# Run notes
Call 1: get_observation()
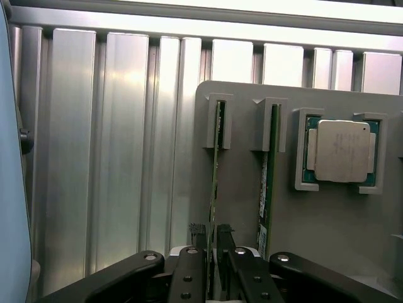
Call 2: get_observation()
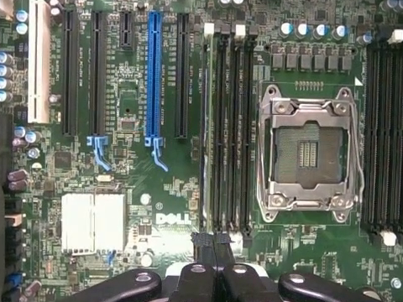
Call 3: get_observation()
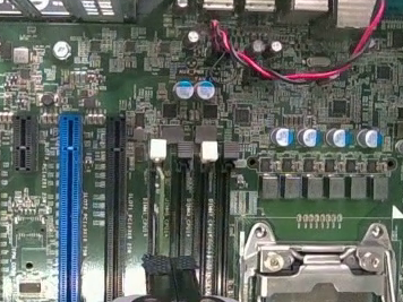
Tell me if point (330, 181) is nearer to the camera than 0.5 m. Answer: yes
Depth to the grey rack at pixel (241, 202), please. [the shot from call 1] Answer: 0.183 m
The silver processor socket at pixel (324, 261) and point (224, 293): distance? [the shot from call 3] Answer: 0.048 m
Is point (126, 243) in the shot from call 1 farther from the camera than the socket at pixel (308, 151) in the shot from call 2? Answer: no
